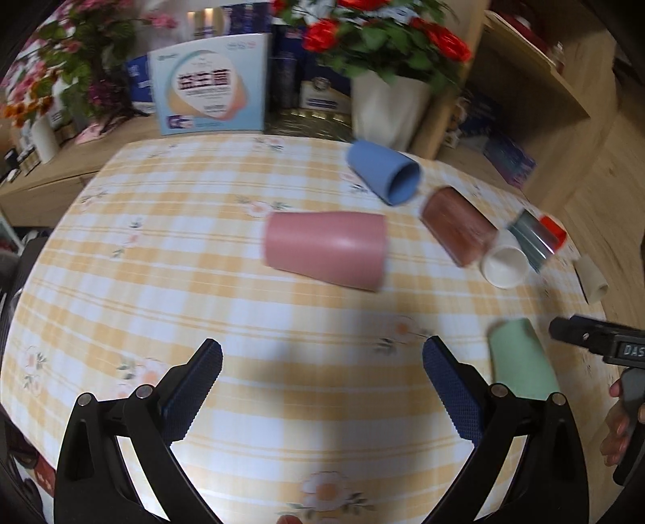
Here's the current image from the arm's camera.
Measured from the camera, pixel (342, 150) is 42.0 cm away.
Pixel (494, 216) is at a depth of 38.7 cm.
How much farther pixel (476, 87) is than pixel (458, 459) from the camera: 37.6 cm.
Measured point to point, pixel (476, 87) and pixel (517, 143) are 22.8 cm apart.
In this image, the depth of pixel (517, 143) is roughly 54.6 cm.
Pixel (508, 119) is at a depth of 56.5 cm.
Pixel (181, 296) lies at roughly 21.6 cm from the camera.
